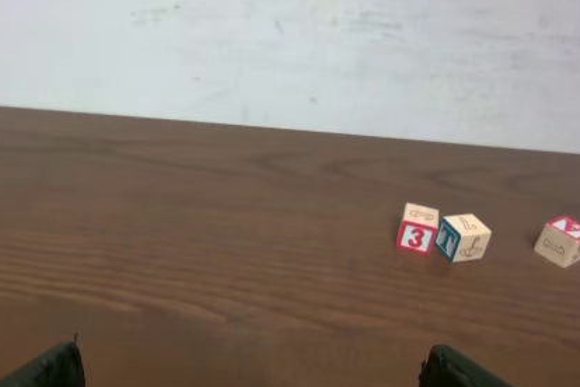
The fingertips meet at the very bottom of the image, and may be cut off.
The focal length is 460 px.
Q: What forward advance puts the fingertips level with the small whitish printed cube at 464,233? Use a full sentence.
A: For the fingertips to be even with the small whitish printed cube at 464,233, the arm must advance 25.5cm.
Q: On which side, left or right, of the fingers is the small whitish printed cube at 464,233? Use a full sentence.
A: The small whitish printed cube at 464,233 lies to the gripper's right.
